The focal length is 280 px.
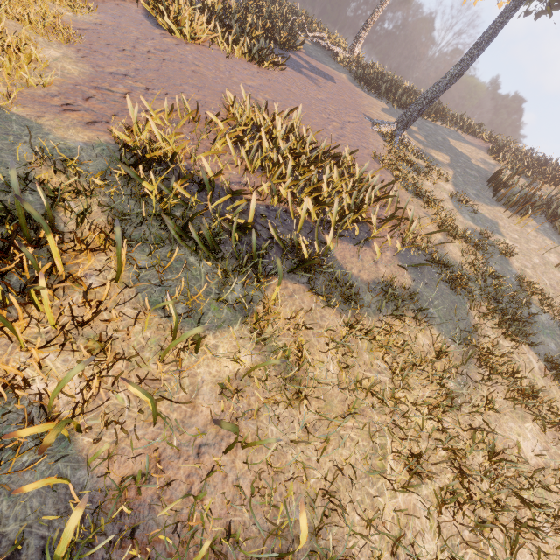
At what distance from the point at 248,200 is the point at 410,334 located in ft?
13.7

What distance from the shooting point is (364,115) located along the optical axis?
52.0 feet

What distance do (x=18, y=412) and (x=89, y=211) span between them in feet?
9.39

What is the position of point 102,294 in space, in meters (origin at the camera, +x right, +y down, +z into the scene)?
(-2.24, 0.18, 3.54)

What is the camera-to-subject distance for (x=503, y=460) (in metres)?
4.10

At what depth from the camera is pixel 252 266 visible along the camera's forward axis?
4.77 meters

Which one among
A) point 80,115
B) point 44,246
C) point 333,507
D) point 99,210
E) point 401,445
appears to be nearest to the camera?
point 333,507

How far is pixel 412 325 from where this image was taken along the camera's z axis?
18.8ft

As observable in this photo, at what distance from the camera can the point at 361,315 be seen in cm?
534

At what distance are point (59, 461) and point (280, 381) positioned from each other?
93.3 inches

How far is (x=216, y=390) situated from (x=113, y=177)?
13.5 feet

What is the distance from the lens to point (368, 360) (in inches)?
185

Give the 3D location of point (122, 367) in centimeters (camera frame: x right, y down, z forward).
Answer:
(-175, 98, 312)

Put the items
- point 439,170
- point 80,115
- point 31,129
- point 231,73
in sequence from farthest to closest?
point 439,170 → point 231,73 → point 80,115 → point 31,129

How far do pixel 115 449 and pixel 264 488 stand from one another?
1.47 m

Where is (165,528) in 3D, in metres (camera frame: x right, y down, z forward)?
(-1.01, 2.20, 2.47)

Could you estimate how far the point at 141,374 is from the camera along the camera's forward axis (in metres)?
3.15

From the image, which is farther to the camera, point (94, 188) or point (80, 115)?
point (80, 115)

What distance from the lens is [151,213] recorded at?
474cm

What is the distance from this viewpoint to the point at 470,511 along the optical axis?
3.72m

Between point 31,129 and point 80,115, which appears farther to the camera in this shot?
point 80,115

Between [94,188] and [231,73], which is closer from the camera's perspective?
[94,188]

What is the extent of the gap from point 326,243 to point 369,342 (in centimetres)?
228
